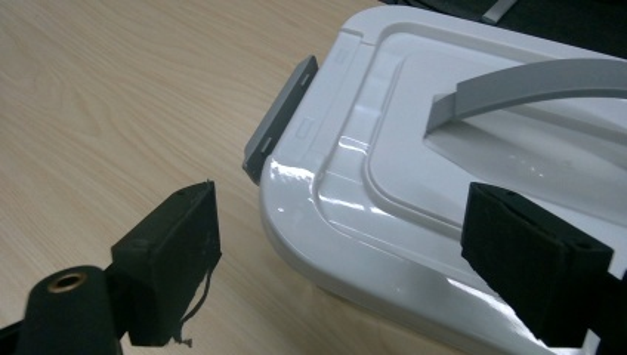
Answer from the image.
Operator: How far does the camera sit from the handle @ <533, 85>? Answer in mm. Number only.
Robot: 127
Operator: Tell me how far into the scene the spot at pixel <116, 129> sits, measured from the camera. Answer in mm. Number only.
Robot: 301
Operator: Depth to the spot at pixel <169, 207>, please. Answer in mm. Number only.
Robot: 78
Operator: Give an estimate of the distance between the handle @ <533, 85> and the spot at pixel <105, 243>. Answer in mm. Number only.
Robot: 288
